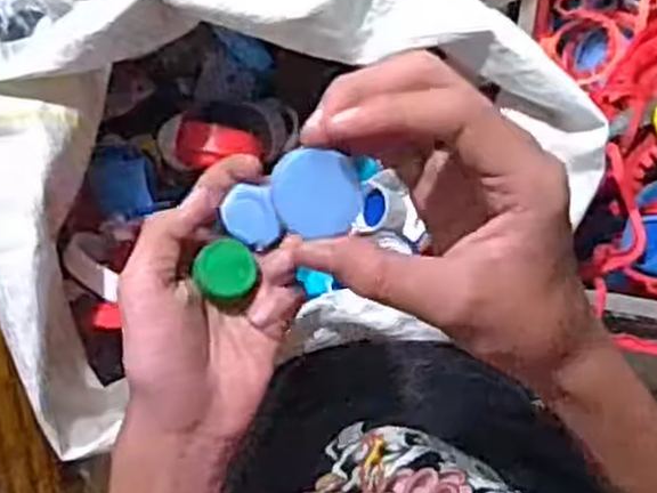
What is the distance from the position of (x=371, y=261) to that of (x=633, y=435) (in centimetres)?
15.2

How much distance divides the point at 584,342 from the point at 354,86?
0.14 metres

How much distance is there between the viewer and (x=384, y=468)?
0.49 metres

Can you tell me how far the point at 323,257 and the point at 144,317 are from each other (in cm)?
13.7

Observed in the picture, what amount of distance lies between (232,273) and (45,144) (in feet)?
0.60

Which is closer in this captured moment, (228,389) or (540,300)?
(540,300)

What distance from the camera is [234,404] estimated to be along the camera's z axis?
43.6 cm

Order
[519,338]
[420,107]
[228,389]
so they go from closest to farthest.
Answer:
[420,107]
[519,338]
[228,389]

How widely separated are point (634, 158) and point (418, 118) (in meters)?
0.47

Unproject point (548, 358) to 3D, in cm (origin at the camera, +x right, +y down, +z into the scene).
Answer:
(8.5, 4.4, 34.3)

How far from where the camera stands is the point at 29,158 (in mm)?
554

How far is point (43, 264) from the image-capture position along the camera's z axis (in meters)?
0.56

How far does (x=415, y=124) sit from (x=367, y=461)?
26.3cm

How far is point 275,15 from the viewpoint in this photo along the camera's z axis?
584 millimetres

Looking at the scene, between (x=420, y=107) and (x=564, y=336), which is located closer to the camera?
(x=420, y=107)

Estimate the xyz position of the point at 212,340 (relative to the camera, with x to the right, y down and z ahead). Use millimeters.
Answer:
(-57, 47, 446)

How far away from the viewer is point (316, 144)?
30.6 cm

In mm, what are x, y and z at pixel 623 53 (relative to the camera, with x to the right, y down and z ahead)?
(235, -153, 720)

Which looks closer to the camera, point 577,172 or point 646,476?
point 646,476

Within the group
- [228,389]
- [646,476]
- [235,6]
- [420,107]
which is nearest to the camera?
[420,107]

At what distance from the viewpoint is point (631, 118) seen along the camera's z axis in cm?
70.0

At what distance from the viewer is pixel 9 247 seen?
1.835 feet
